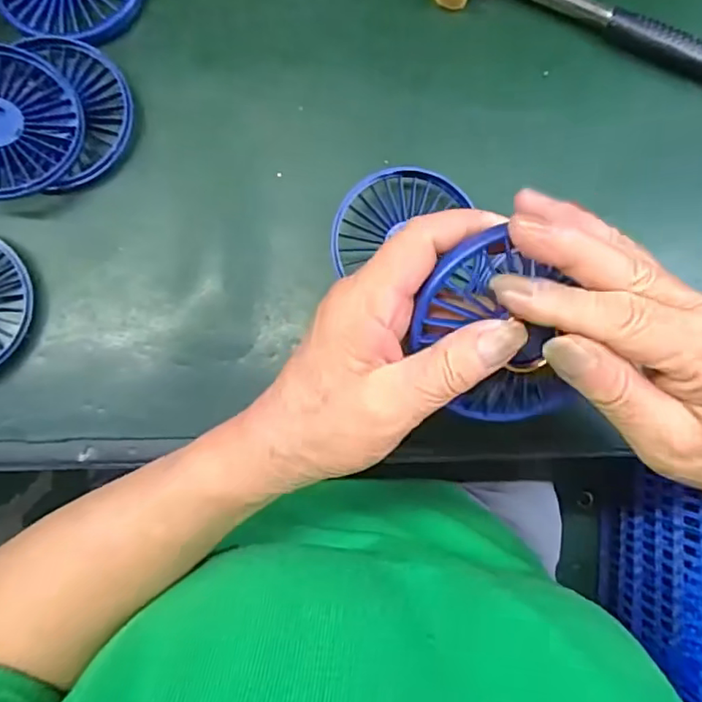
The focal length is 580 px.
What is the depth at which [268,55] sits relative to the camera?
1.150 ft

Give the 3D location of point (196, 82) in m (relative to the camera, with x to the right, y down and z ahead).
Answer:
(-0.092, -0.161, 0.348)

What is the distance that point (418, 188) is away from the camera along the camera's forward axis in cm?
33.0

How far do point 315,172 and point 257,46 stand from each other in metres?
0.086

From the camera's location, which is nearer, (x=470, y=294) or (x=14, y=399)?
(x=470, y=294)

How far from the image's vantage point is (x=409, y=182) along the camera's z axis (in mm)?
329

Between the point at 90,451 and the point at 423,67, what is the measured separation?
0.987 feet

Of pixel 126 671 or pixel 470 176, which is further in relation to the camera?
pixel 470 176

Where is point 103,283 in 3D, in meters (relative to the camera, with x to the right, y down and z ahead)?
(-0.141, -0.040, 0.346)

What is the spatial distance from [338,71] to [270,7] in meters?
0.059

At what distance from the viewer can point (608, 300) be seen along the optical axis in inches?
7.75

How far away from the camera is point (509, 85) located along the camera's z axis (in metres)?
0.348

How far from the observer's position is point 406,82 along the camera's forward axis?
1.159ft

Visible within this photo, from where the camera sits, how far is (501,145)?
0.348 m

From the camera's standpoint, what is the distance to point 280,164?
13.60 inches

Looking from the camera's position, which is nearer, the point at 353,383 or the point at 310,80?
the point at 353,383

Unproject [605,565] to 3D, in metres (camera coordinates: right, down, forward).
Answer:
(0.443, 0.371, 0.992)

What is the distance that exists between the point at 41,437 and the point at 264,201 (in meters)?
0.177

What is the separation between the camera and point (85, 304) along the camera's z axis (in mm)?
346

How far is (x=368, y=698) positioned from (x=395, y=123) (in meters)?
0.299

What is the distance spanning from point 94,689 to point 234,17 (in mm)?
352
